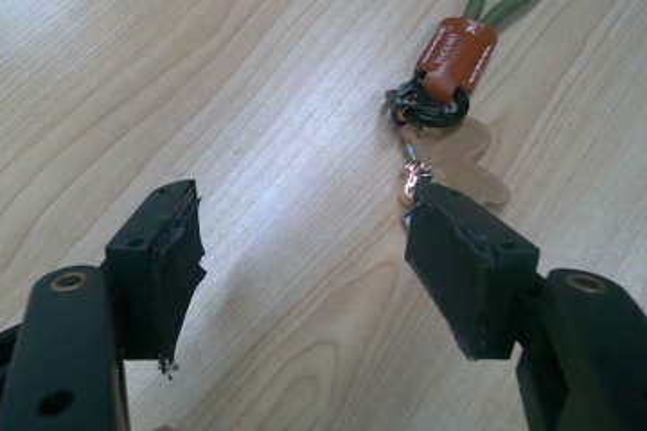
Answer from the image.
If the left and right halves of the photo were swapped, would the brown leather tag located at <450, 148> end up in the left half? yes
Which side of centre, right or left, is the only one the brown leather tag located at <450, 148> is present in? right
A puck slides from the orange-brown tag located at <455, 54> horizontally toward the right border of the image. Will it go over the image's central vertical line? no
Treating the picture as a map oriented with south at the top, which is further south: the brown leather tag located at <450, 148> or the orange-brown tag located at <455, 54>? the orange-brown tag
